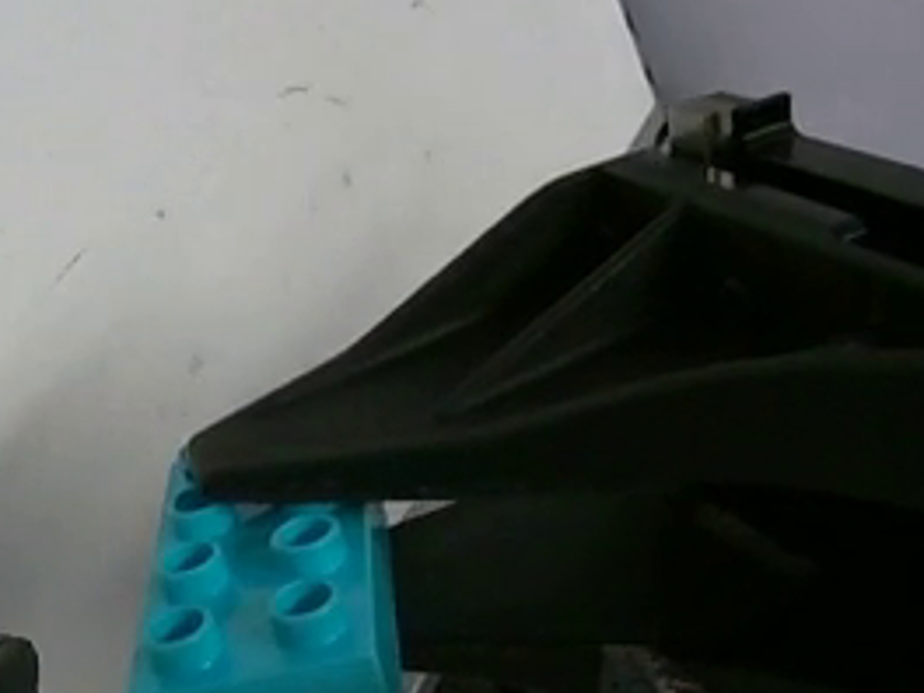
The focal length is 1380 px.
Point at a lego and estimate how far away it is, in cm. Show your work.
Location: (267, 677)
Opposite edges: (137, 641), (392, 627)
Apparent size = sqrt((392 - 137)^2 + (641 - 627)^2) = 255 px
True size: about 3.2 cm
Distance = focal length * true size / apparent size = 1380 * 3.2 / 255 = 17.3 cm
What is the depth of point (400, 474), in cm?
18.7
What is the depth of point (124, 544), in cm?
39.1
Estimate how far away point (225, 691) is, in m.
0.168
